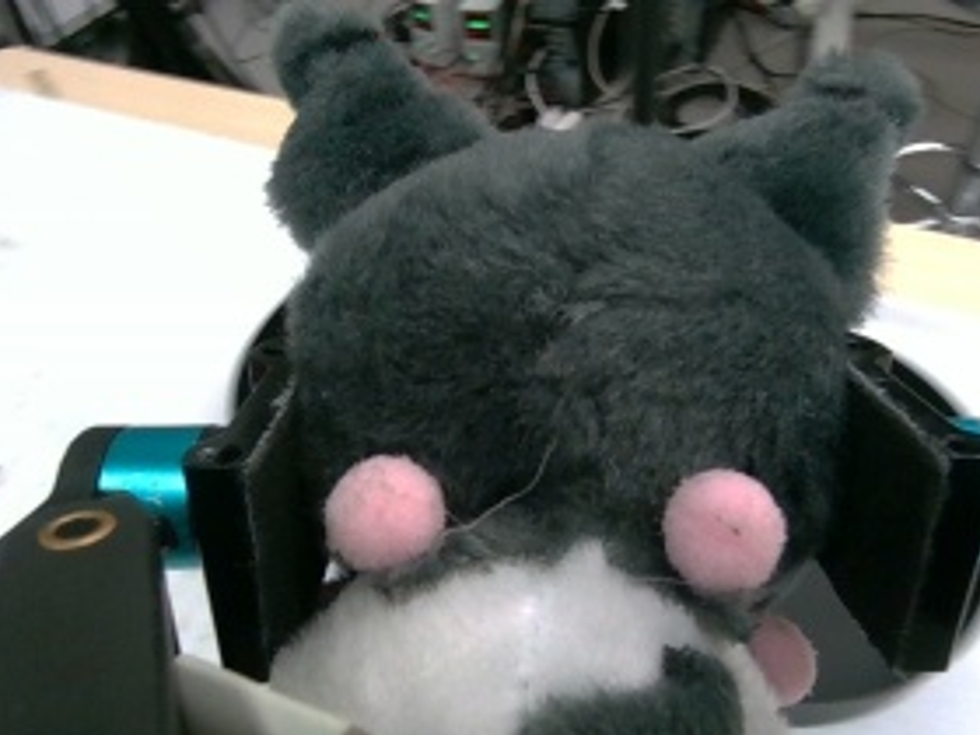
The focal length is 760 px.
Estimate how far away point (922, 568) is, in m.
0.078
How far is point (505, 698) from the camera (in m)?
0.065
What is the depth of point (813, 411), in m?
0.086
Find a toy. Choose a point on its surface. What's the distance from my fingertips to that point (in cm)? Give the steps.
Where the fingertips would meet: pixel (559, 463), depth ≈ 11.2 cm
Toy: pixel (579, 299), depth ≈ 7.9 cm
Forward = object depth − fingertip depth = 7.9 − 11.2 = -3.3 cm
Right of the fingertips ≈ -0.1 cm
Down from the fingertips ≈ -1.9 cm
Total distance = √(forward² + right² + down²) = √((-3.3)² + (-0.1)² + (-1.9)²) = 3.8 cm
